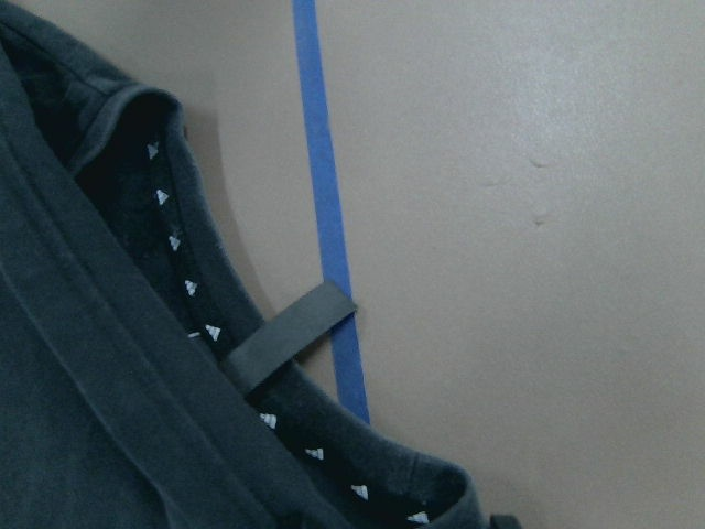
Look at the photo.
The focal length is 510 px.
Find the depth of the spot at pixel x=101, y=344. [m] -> 0.161 metres
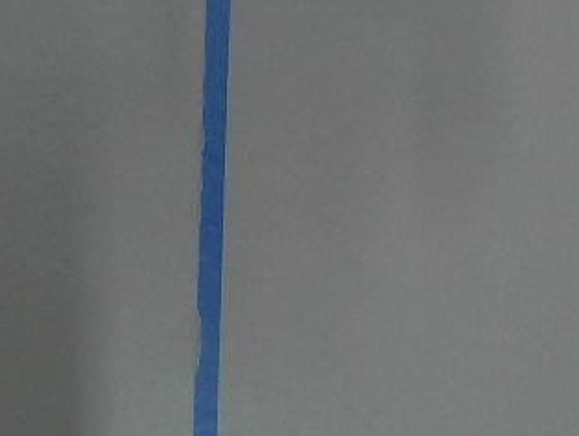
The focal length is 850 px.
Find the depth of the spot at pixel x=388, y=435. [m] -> 0.355 metres
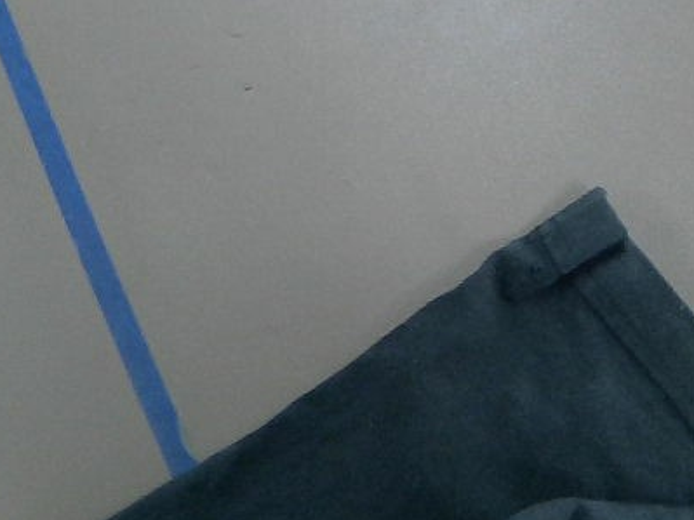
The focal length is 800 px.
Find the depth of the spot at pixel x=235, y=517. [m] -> 0.256 metres
